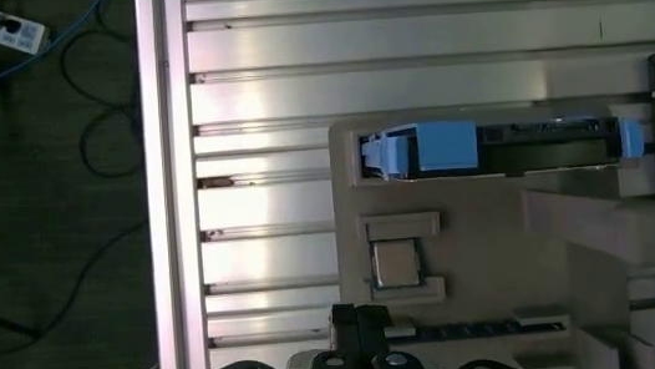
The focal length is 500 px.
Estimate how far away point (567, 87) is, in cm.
38.2
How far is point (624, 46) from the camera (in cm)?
38.5
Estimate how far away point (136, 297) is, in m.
1.183
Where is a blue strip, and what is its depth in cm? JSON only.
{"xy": [633, 147], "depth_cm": 21.4}
